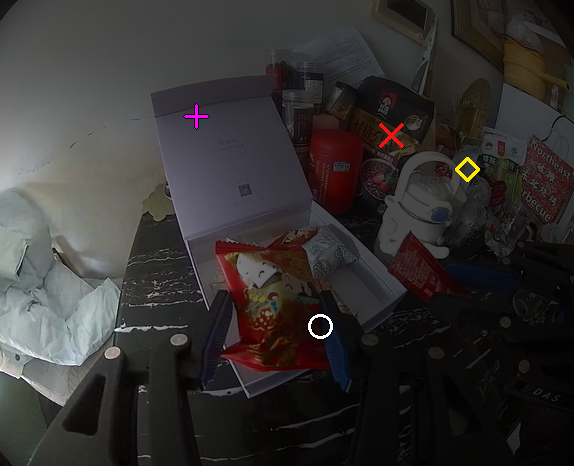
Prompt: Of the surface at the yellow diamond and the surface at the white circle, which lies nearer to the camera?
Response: the surface at the white circle

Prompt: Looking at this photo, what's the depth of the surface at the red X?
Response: roughly 37.0 cm

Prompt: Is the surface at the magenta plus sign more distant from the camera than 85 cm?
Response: no

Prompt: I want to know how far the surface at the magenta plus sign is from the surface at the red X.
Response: roughly 35.0 cm

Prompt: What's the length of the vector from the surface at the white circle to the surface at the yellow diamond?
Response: roughly 42.4 cm

